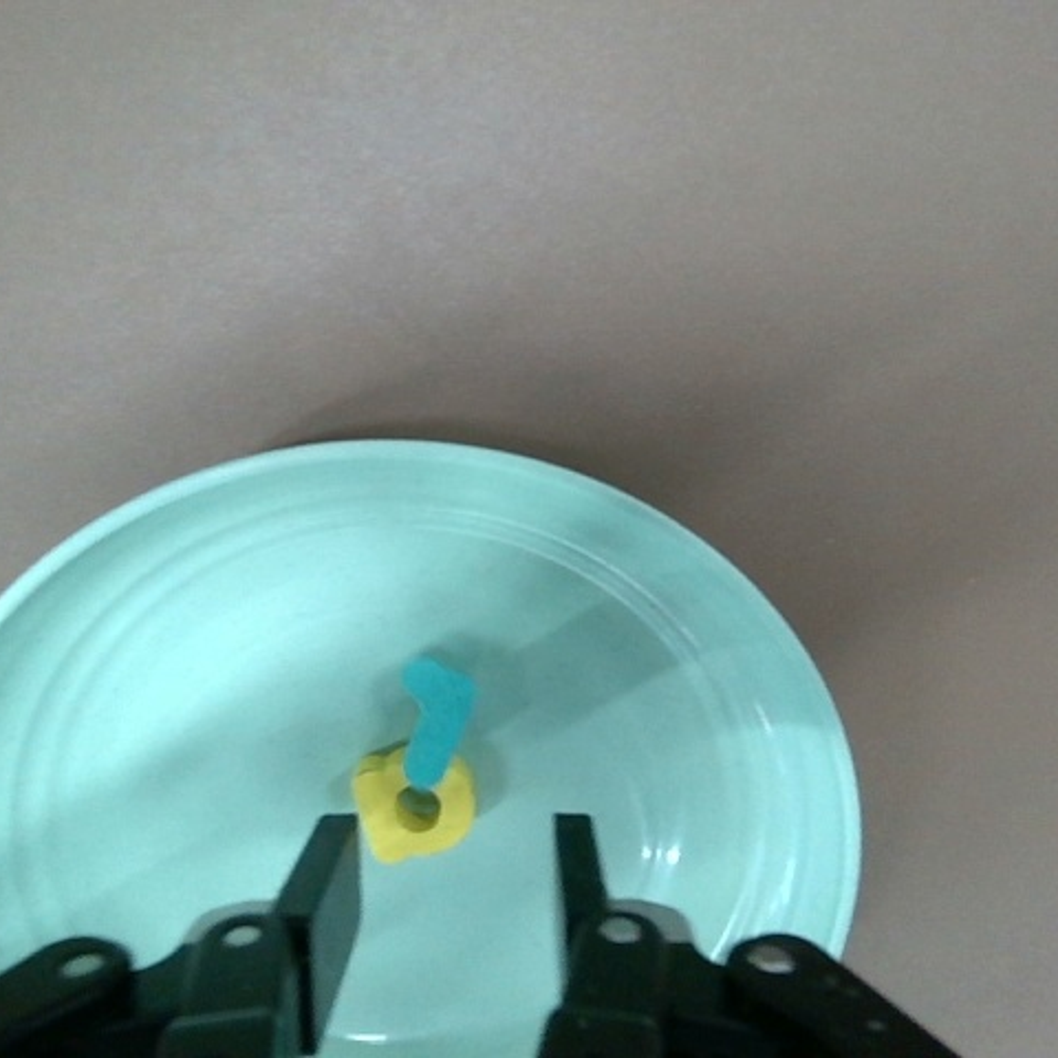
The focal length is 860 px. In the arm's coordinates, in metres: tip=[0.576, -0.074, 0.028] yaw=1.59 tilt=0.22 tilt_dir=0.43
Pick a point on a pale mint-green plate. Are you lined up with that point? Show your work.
Pale mint-green plate: pixel (135, 739)
Spot straight below the gripper: (450, 803)
Offset right in the image ~ -0.065 m
Offset up in the image ~ 0.017 m
Image right, in the arm's axes = (cos(yaw), sin(yaw)) = (cos(1.59), sin(1.59)) = (-0.019, 1.000)
Image up, in the arm's axes = (-sin(yaw), cos(yaw)) = (-1.000, -0.019)
Move = offset right * image right + offset up * image up = -0.065 * (-0.019, 1.000) + 0.017 * (-1.000, -0.019) = (-0.016, -0.065) m
New position = tip + move = (0.576, -0.074) + (-0.016, -0.065) = (0.560, -0.139) m
Distance to move = sqrt((-0.016)**2 + (-0.065)**2) = 0.067 m
Lined up (within 0.02 m)? 0.067 >= 0.02, so no
